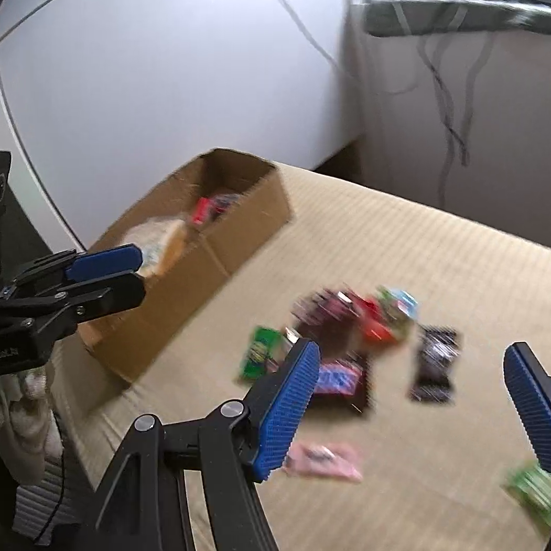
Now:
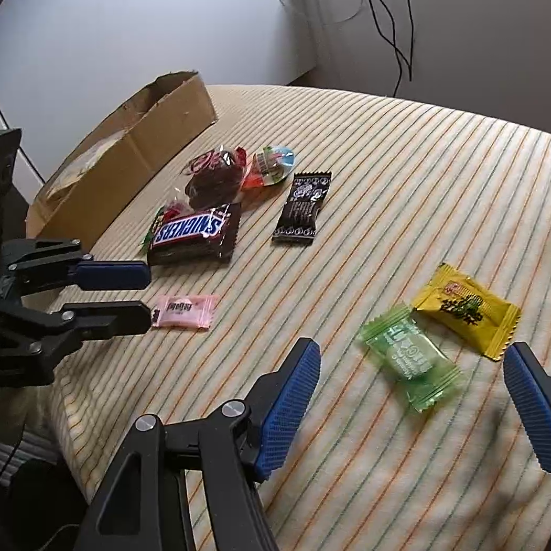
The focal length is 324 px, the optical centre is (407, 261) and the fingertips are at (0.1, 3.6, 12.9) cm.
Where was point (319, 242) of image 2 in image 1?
[458, 401]
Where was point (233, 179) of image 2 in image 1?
[352, 322]
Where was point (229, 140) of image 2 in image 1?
[320, 255]
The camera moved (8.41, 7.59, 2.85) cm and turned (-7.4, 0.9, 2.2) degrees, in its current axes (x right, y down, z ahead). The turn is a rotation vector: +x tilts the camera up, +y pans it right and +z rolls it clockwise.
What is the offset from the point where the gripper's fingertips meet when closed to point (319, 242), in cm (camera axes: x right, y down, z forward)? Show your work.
Match in image 1: (458, 401)
Lens distortion: large, but it has little effect on this depth
Corrected for the turn = (458, 401) rotated by (7.4, -0.9, -2.2) degrees = (455, 352)
Parallax in x = 455 − 319 = 136 px
Pixels from centre = 455 − 407 = 48 px
Depth = (focal length × move right − pixels from centre × move ahead) ÷ parallax = (324 × 8.41 − 48 × 2.85) ÷ 136 = (2724.84 − 136.8) ÷ 136 = 2588.04 ÷ 136 = 19.0 cm
Right of the camera ≈ -5.4 cm
Down from the camera ≈ -1.1 cm
Offset = (right, down, depth) − fingertips = (-5.4, -1.1, 19.0) − (0.1, 3.6, 12.9) = (-5.5, -4.7, 6.1) cm
Would the fingertips close on that exact spot? no
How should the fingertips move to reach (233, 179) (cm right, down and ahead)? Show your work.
Match in image 1: (352, 322)
Lens distortion: too large to triangulate
Depth ≈ 19.8 cm
Right of the camera ≈ -12.2 cm
Down from the camera ≈ -5.7 cm
Offset = (right, down, depth) − fingertips = (-12.2, -5.7, 19.8) − (0.1, 3.6, 12.9) = (-12.3, -9.3, 6.9) cm
Would the fingertips close on that exact spot? no
